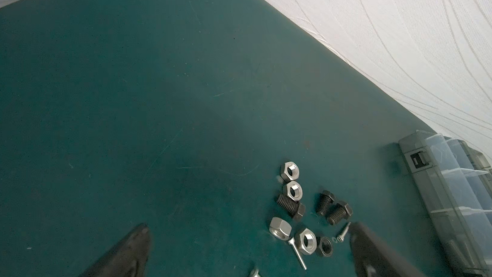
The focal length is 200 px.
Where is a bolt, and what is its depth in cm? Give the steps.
Pixel: (327, 197)
Endpoints: (316, 213), (330, 192)
Apparent size = √((330 - 316)² + (213 - 192)²) = 25 px
True size ≈ 3.4 cm
Depth = focal length × true size / apparent size = 200 × 3.4 / 25 = 27.2 cm
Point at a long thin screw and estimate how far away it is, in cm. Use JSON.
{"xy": [253, 276], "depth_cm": 20.9}
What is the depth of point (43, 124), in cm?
19.5
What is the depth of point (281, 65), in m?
0.40
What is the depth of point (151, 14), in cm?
31.2
